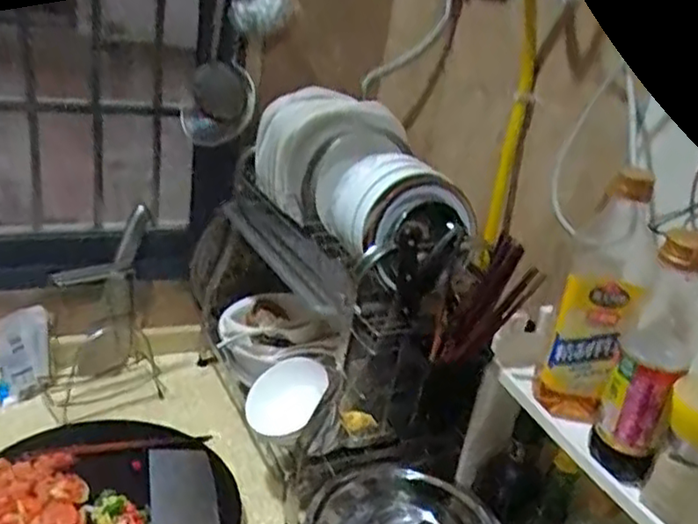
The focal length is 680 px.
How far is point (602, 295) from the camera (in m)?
0.62
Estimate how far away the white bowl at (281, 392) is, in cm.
92.5
